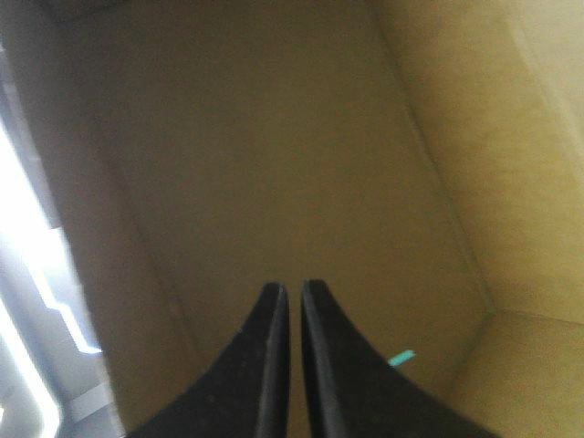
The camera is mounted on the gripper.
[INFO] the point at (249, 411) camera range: 2.5 inches.
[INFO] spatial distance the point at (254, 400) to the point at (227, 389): 0.2 inches.
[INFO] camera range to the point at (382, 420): 2.4 inches.
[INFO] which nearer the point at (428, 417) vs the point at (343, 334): The point at (428, 417).
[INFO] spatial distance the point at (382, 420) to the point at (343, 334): 1.1 inches.
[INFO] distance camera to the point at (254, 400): 2.6 inches.
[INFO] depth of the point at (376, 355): 3.2 inches.
